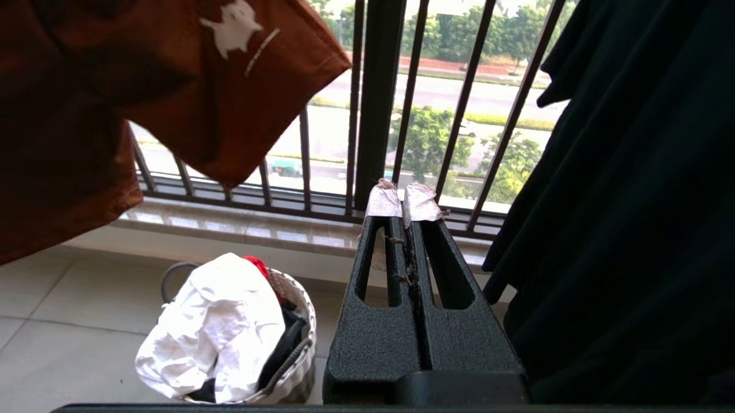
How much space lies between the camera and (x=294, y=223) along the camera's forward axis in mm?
1028

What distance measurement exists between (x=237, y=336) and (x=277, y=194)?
1.341 ft

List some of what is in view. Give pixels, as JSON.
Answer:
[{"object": "small round laundry basket", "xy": [299, 352]}]

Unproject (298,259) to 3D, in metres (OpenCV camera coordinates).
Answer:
(-0.181, 0.143, 1.037)

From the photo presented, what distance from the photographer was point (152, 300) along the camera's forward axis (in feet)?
3.63

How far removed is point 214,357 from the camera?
75.8cm

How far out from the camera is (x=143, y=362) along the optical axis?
73.6cm

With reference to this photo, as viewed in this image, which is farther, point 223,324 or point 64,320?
point 64,320

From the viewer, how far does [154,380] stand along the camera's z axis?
0.72 metres

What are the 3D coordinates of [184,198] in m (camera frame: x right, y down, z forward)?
(-0.506, -0.026, 1.050)

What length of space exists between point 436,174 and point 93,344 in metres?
1.04

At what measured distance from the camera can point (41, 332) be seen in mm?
1046

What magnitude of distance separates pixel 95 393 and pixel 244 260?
561 millimetres

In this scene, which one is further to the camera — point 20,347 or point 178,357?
point 20,347

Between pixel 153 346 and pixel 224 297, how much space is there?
170mm

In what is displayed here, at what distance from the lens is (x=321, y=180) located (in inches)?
39.64

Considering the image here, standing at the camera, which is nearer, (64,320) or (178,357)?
(178,357)

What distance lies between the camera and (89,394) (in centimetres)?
95.4
